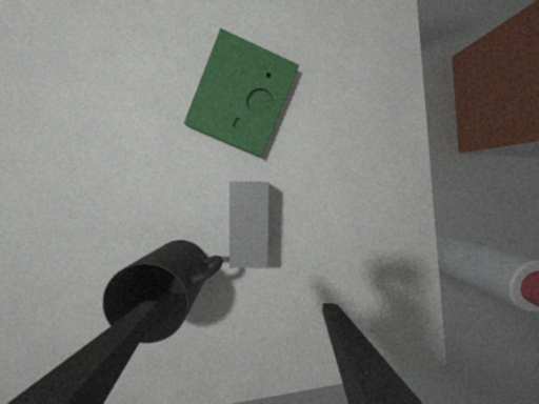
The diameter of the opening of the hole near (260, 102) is 1.6 inches.
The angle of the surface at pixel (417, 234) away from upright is 90°.
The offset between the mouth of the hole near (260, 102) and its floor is 0.3 inches.
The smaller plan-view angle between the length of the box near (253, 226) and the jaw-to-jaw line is 90°.
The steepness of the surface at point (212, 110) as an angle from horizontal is 0°.
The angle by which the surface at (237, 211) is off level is 0°.
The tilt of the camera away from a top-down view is 5°.
